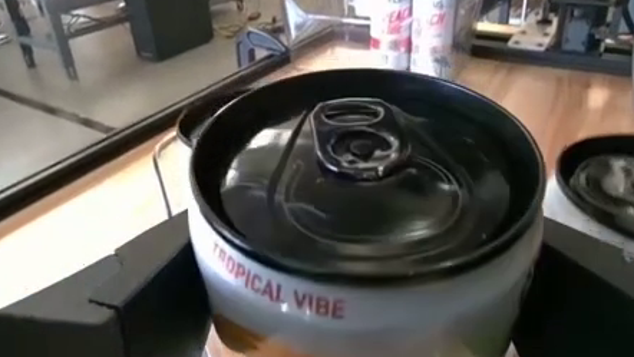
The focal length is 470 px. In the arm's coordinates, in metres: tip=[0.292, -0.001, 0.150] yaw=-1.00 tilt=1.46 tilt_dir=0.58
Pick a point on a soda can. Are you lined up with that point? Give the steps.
Soda can: at (360, 168)
Going straight down, the gripper lands at: (360, 218)
Gap right in the picture ≈ -0.001 m
Gap up in the picture ≈ -0.022 m (measured in the arm's xy plane; from this camera angle, the point appears above the landing spot)
Picture right, in the arm's axes = (cos(yaw), sin(yaw)) = (cos(-1.00), sin(-1.00)) = (0.540, -0.841)
Picture up, in the arm's axes = (-sin(yaw), cos(yaw)) = (0.841, 0.540)
Move = gap right × picture right + gap up × picture up = -0.001 × (0.540, -0.841) + (-0.022) × (0.841, 0.540) = (-0.019, -0.011) m
Goal = tip + move = (0.292, -0.001) + (-0.019, -0.011) = (0.273, -0.012) m
Distance to move = √((-0.019)² + (-0.011)²) = 0.022 m
Lined up (within 0.02 m)? 0.022 ≥ 0.02, so no
